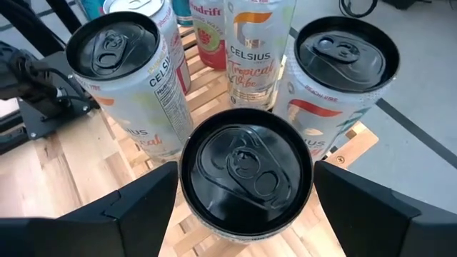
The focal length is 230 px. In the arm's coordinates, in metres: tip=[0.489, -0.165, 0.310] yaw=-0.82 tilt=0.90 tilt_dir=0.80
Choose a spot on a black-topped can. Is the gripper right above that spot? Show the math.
Black-topped can: at (246, 167)
Where the gripper would land: (248, 168)
Gap right in the image ≈ -0.001 m
Gap up in the image ≈ -0.001 m
Image right, in the arm's axes = (cos(yaw), sin(yaw)) = (cos(-0.82), sin(-0.82)) = (0.682, -0.731)
Image up, in the arm's axes = (-sin(yaw), cos(yaw)) = (0.731, 0.682)
Move = gap right * image right + gap up * image up = -0.001 * (0.682, -0.731) + (-0.001) * (0.731, 0.682) = (-0.001, 0.000) m
Target = tip + move = (0.489, -0.165) + (-0.001, 0.000) = (0.488, -0.165) m
Distance to move = sqrt((-0.001)^2 + 0.000^2) = 0.001 m
Lined up (within 0.02 m)? 0.001 < 0.02, so yes
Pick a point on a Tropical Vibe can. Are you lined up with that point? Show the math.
Tropical Vibe can: at (258, 18)
Where the gripper would land: (248, 168)
Gap right in the image ≈ 0.012 m
Gap up in the image ≈ 0.114 m
Image right, in the arm's axes = (cos(yaw), sin(yaw)) = (cos(-0.82), sin(-0.82)) = (0.682, -0.731)
Image up, in the arm's axes = (-sin(yaw), cos(yaw)) = (0.731, 0.682)
Move = gap right * image right + gap up * image up = 0.012 * (0.682, -0.731) + 0.114 * (0.731, 0.682) = (0.092, 0.069) m
Target = tip + move = (0.489, -0.165) + (0.092, 0.069) = (0.581, -0.096) m
Distance to move = sqrt(0.092^2 + 0.069^2) = 0.115 m
Lined up (within 0.02 m)? 0.115 >= 0.02, so no
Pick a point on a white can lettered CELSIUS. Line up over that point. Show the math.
White can lettered CELSIUS: at (166, 20)
Where the gripper would land: (248, 168)
Gap right in the image ≈ -0.066 m
Gap up in the image ≈ 0.151 m
Image right, in the arm's axes = (cos(yaw), sin(yaw)) = (cos(-0.82), sin(-0.82)) = (0.682, -0.731)
Image up, in the arm's axes = (-sin(yaw), cos(yaw)) = (0.731, 0.682)
Move = gap right * image right + gap up * image up = -0.066 * (0.682, -0.731) + 0.151 * (0.731, 0.682) = (0.065, 0.151) m
Target = tip + move = (0.489, -0.165) + (0.065, 0.151) = (0.554, -0.014) m
Distance to move = sqrt(0.065^2 + 0.151^2) = 0.164 m
Lined up before the move (within 0.02 m)? 0.164 >= 0.02, so no
